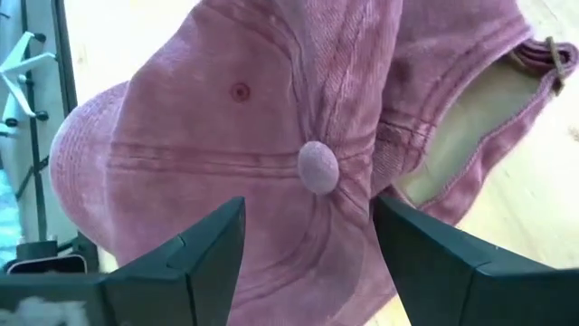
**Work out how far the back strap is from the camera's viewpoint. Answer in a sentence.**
It's 118 millimetres away.

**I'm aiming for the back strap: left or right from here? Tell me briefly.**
Confirmed: right.

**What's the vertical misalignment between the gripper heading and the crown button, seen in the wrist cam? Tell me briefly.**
Estimate: 21 millimetres up.

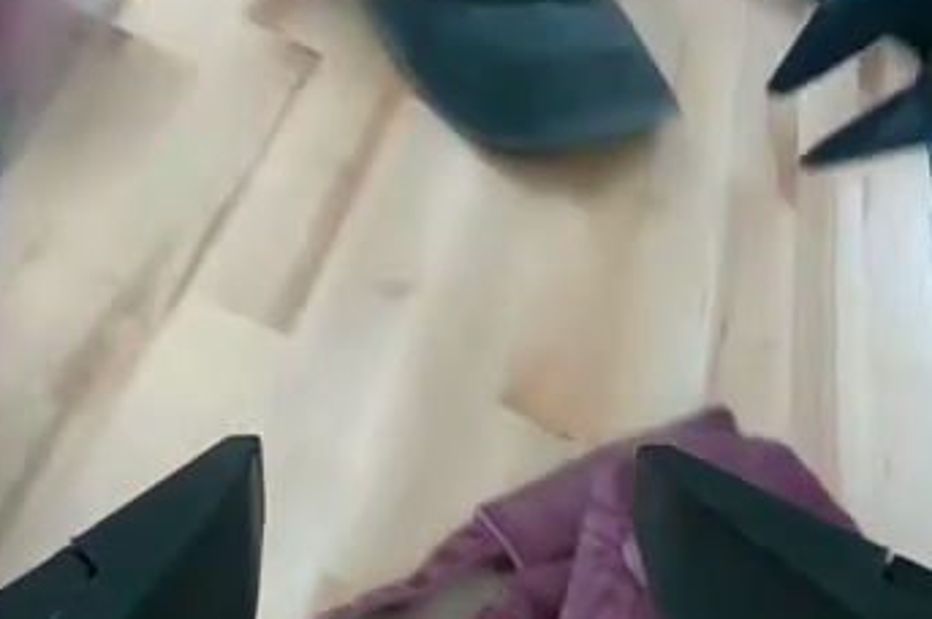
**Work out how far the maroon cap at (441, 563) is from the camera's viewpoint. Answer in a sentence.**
It's 305 millimetres away.

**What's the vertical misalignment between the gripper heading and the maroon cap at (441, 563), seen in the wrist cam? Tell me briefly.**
Estimate: 126 millimetres down.

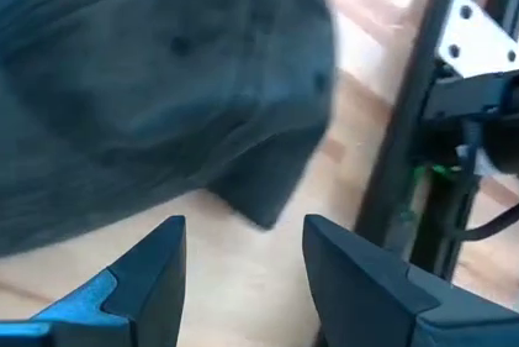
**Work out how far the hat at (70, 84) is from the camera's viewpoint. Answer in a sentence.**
It's 147 millimetres away.

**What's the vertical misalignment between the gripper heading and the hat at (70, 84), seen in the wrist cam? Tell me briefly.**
Estimate: 33 millimetres up.

